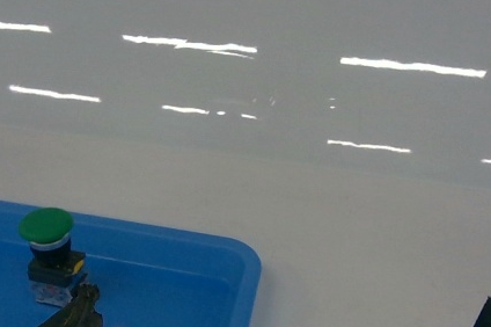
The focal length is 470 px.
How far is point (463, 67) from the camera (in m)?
0.56
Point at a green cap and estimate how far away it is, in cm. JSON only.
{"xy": [44, 225], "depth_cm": 34.1}
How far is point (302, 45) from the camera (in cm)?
57.8
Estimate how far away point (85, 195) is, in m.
0.51
